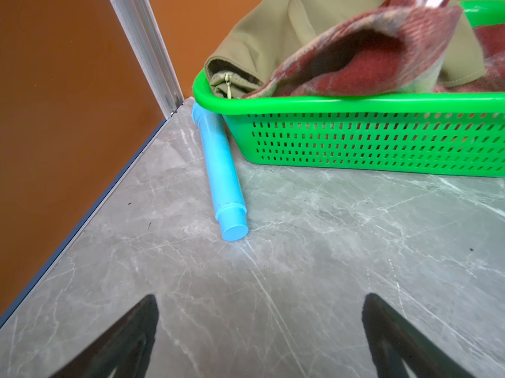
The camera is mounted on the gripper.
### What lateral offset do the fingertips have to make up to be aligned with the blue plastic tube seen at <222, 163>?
left 4.0 cm

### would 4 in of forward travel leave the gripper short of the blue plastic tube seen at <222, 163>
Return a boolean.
true

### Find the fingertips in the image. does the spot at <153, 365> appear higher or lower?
lower

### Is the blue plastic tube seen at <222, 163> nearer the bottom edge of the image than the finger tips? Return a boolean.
false

